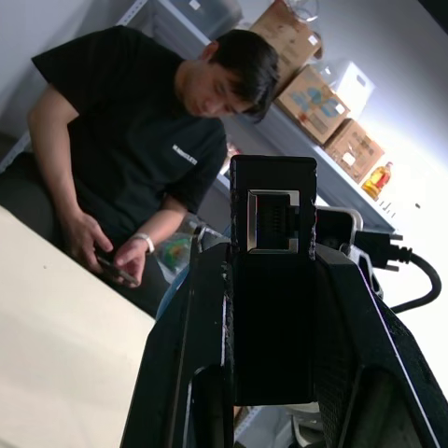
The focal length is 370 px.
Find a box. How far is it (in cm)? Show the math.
Position in the image: (309, 102)
Edges: (291, 82), (337, 127)
Size in the image = sqrt((337 - 291)^2 + (127 - 82)^2) = 64 px
True size: about 25.3 cm
Depth = focal length * true size / size in the image = 370 * 25.3 / 64 = 146.3 cm
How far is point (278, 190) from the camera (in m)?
0.087
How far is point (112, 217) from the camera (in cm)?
101.1
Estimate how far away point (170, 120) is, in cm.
99.7
